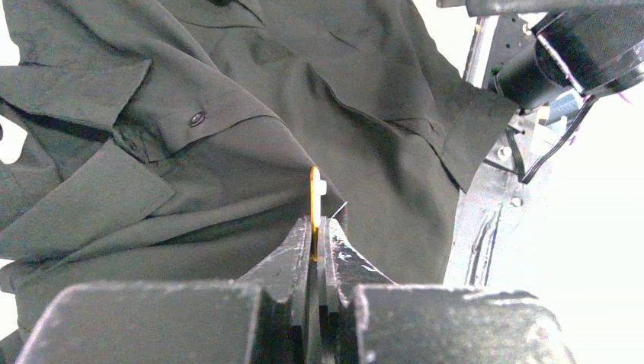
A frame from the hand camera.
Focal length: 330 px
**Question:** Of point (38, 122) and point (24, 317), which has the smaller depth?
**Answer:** point (24, 317)

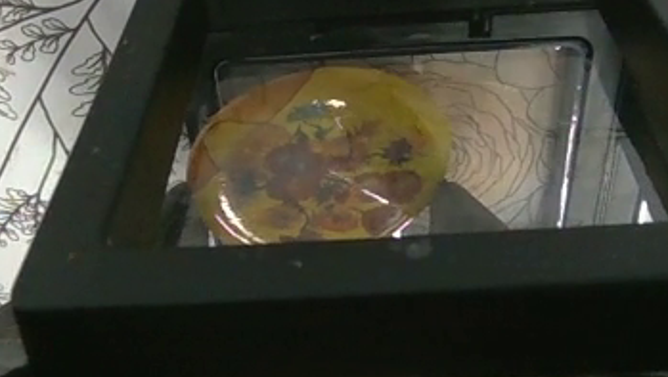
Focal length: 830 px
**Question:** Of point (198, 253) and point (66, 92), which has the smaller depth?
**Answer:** point (198, 253)

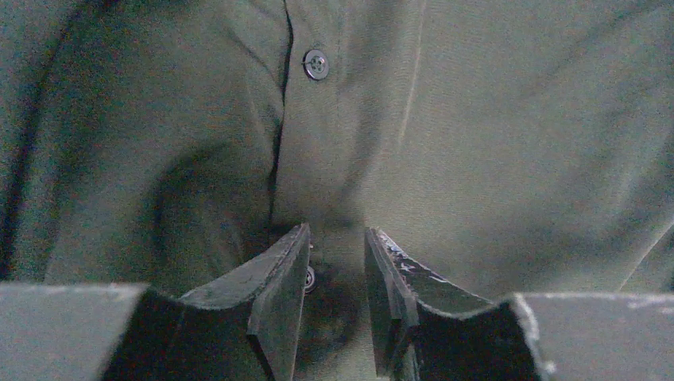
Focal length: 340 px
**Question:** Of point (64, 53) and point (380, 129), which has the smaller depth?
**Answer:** point (64, 53)

